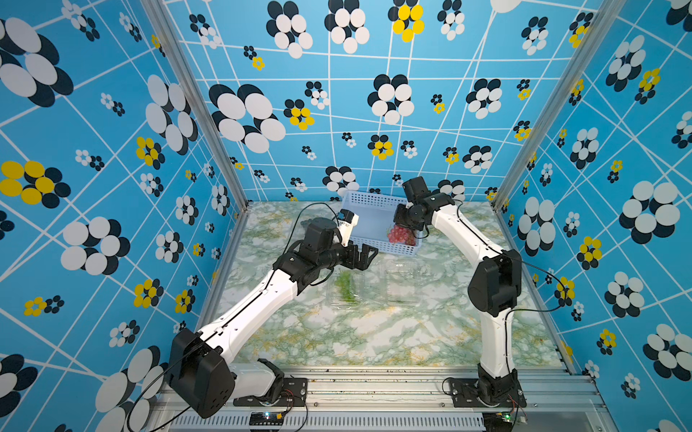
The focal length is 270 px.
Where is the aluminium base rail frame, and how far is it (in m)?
(337, 399), 0.744 m
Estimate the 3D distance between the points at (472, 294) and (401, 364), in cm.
36.1
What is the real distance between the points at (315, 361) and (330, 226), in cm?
46.9
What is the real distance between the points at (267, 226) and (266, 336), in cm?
46.9
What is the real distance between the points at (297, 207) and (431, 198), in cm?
69.2
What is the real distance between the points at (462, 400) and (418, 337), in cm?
19.5
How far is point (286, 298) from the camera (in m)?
0.528
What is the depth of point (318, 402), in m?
0.740
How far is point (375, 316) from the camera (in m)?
0.898
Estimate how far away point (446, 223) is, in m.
0.639
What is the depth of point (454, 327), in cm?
87.3
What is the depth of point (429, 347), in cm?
83.1
